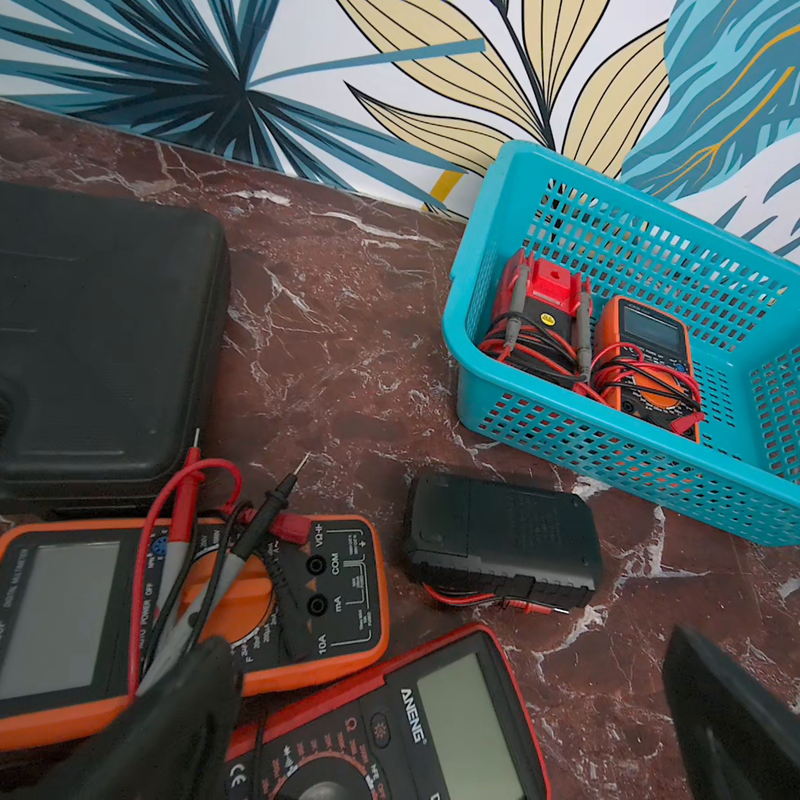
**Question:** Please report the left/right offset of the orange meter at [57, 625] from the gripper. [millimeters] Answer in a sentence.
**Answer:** The side-to-side move that centers the gripper on the orange meter at [57, 625] is 164 mm left.

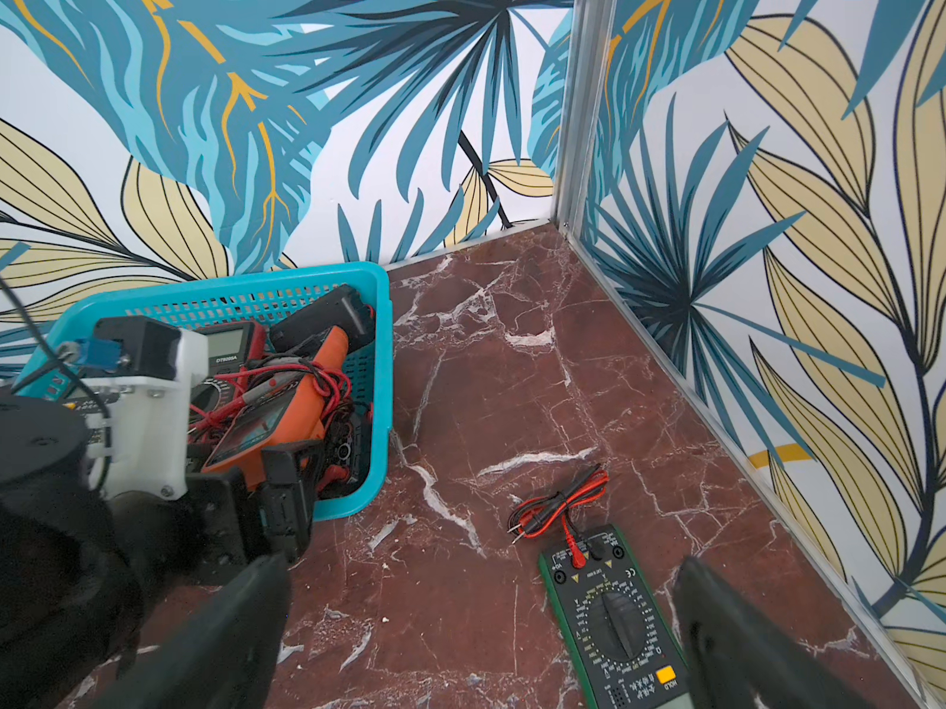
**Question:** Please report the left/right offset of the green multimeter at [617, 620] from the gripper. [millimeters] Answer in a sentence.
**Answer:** The side-to-side move that centers the gripper on the green multimeter at [617, 620] is 113 mm right.

